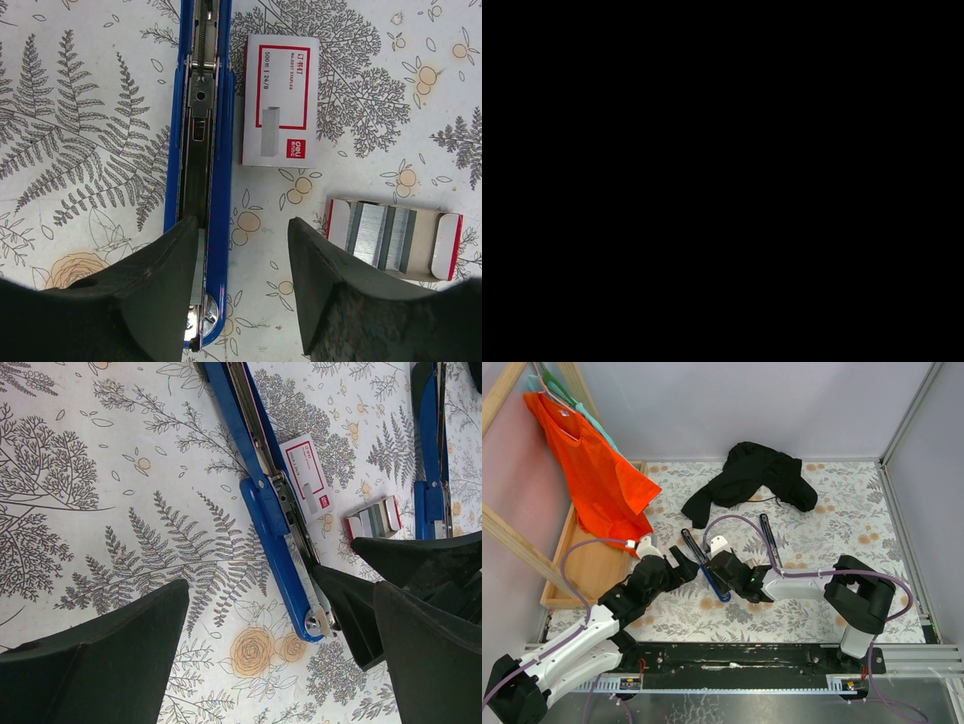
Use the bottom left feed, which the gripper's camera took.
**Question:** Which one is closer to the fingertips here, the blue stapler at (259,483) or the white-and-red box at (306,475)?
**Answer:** blue stapler

